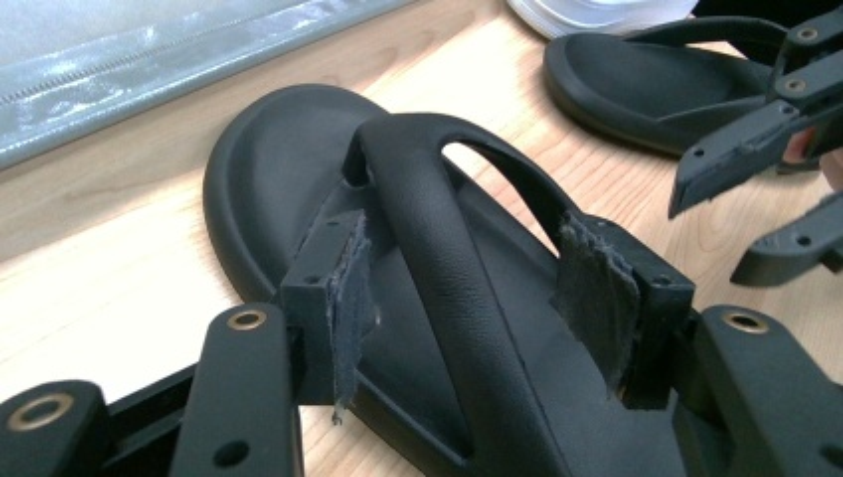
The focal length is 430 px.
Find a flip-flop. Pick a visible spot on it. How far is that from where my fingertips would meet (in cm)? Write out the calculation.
Where the fingertips would meet: at (460, 246), depth: about 11.2 cm
Flip-flop: at (484, 398), depth: about 9.1 cm
Forward = object depth - fingertip depth = 9.1 - 11.2 = -2.1 cm
Right of the fingertips: about 0.3 cm
Down from the fingertips: about 3.2 cm
Straight-line distance = sqrt(forward^2 + right^2 + down^2) = sqrt((-2.1)^2 + 0.3^2 + 3.2^2) = 3.8 cm
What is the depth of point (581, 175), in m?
0.266
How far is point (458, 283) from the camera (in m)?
0.100
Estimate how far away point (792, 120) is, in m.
0.138
